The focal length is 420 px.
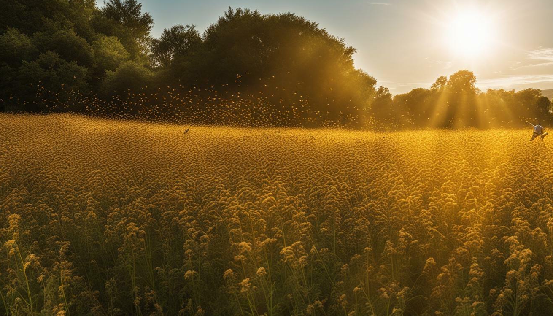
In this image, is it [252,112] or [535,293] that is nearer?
[535,293]

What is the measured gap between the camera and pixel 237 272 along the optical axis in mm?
6017

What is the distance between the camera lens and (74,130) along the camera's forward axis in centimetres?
2076

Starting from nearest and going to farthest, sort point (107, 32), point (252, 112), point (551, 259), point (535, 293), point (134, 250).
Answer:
point (535, 293) → point (551, 259) → point (134, 250) → point (252, 112) → point (107, 32)

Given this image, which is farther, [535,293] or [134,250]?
[134,250]

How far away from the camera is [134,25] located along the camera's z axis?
6105 cm

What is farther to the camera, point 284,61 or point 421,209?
point 284,61

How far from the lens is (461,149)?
14282 mm

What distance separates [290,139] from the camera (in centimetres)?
1800

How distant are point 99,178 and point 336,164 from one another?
239 inches

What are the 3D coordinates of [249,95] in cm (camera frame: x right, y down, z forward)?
(-226, -531, 3575)

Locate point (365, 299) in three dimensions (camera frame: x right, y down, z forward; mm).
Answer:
(1111, 1756, 5221)

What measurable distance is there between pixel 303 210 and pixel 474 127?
29635mm

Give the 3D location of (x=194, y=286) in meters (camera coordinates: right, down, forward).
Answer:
(-1.05, 1.64, 5.36)

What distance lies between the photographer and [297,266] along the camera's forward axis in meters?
5.12

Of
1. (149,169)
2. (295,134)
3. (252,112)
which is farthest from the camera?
(252,112)

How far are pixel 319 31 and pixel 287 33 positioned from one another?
3.67m

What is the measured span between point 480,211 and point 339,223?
2278 mm

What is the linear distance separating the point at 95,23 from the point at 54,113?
22.5m

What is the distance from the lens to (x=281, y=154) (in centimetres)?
1326

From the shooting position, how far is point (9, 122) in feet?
73.5

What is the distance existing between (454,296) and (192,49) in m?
40.1

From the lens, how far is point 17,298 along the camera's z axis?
4.88 meters
